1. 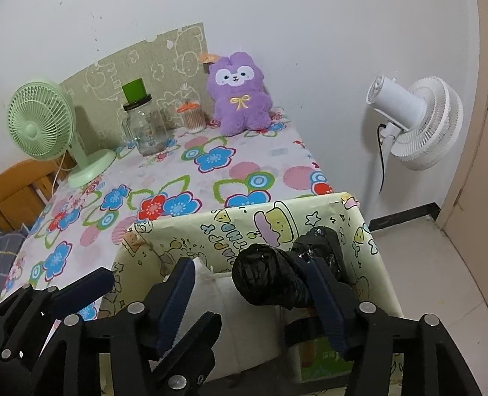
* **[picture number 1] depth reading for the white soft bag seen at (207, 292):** 5.2 inches
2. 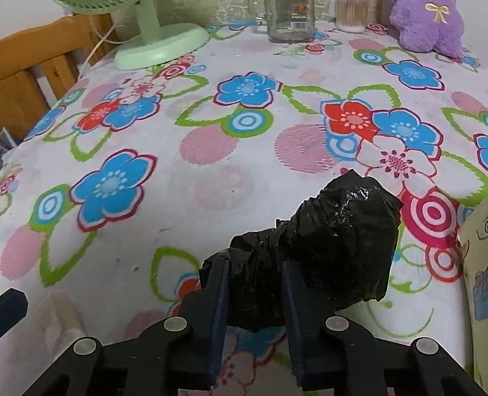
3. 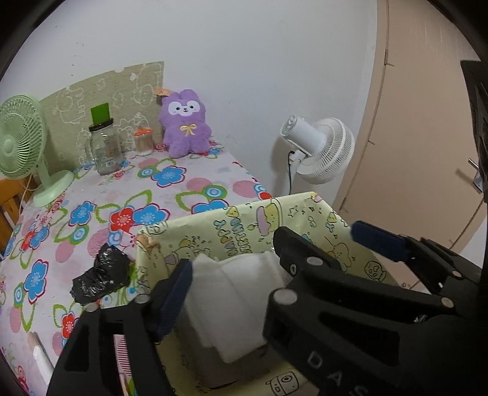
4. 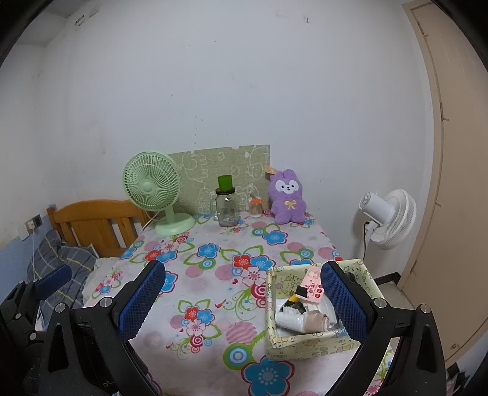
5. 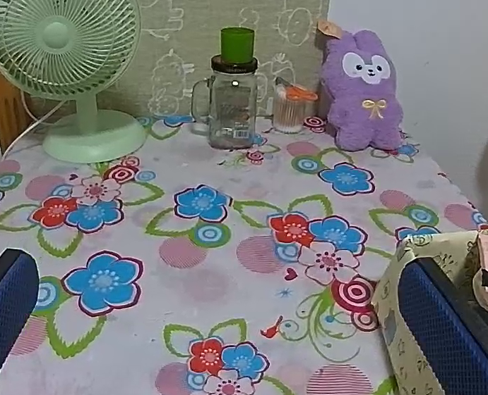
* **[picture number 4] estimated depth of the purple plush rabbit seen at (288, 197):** 26.9 inches
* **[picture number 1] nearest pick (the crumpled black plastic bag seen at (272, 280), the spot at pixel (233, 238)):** The crumpled black plastic bag seen at (272, 280)
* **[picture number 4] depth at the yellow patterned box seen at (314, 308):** 9.3 inches
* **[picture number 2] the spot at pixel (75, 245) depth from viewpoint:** 7.9 inches
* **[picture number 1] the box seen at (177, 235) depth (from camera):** 7.5 inches
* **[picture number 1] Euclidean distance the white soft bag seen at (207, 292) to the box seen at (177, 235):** 2.8 inches
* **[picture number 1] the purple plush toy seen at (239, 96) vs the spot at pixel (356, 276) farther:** The purple plush toy seen at (239, 96)
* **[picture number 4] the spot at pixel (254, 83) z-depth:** 24.8 inches
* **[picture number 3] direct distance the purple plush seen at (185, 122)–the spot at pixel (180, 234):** 15.5 inches
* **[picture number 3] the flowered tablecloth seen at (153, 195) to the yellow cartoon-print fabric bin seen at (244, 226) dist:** 9.5 inches
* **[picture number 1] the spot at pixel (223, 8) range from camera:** 17.4 inches
